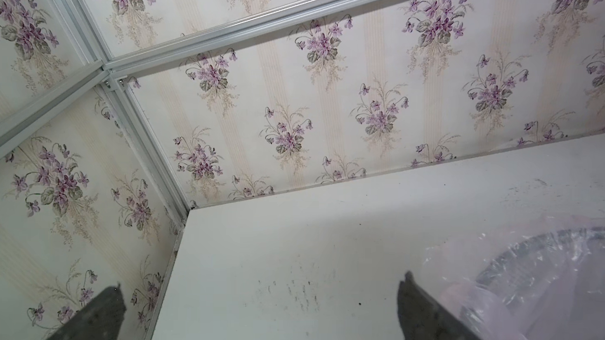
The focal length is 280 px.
Q: How far is the pink-bag-lined round bin @ (539, 241) in front of your fingers, counting only the direction they point? (Unit: cm) Roughly is fine. Don't use digits.
A: eight centimetres
Q: Compared with the jaws, is the pink-bag-lined round bin @ (539, 241) on the left or the right?
A: right
